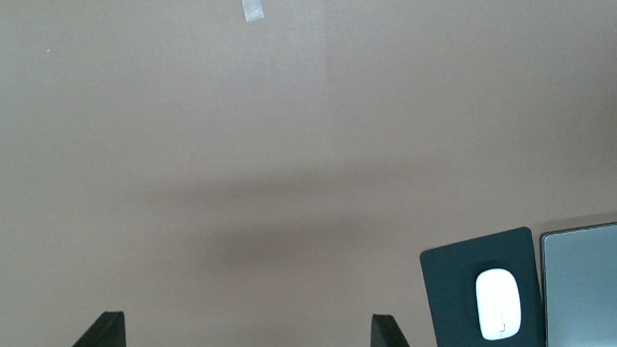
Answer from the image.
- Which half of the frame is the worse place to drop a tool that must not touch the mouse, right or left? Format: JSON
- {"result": "right"}
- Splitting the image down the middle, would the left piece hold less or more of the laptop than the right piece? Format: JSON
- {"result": "less"}
